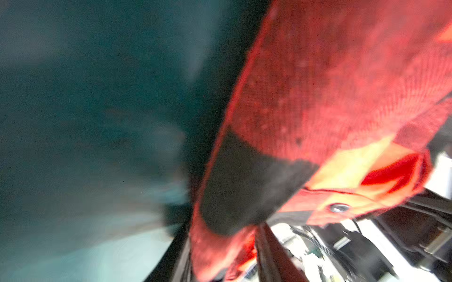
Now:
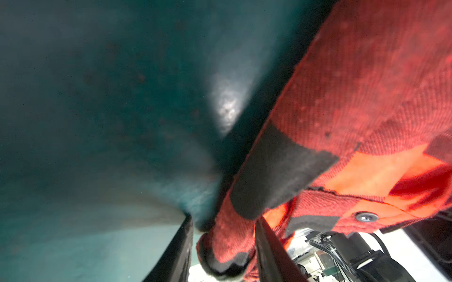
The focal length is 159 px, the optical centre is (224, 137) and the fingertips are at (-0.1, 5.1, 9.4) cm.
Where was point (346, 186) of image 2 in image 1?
[318, 180]
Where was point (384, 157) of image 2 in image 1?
[353, 150]
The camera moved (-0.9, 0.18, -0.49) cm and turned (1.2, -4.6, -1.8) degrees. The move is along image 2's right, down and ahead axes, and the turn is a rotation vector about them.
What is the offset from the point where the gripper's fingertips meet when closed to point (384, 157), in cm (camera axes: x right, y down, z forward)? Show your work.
In image 1: (353, 150)
Lens distortion: small
With the camera's turn undone = (353, 150) rotated by (-1.2, 4.6, 1.8) degrees = (375, 159)
Disparity in x = 375 - 384 = -9 px, too small to triangulate
Estimated depth ≈ 7.9 cm
Right of the camera = (x - centre x) * depth / focal length = (384 - 224) * 7.9 / 159 = 7.9 cm
Down from the camera = (y - centre y) * depth / focal length = (157 - 137) * 7.9 / 159 = 1.0 cm
From the fingertips = (right, down, depth) - fingertips = (7.9, 1.0, 7.9) - (-0.1, 5.1, 9.4) = (8.0, -4.1, -1.5) cm
Between the fingers? no
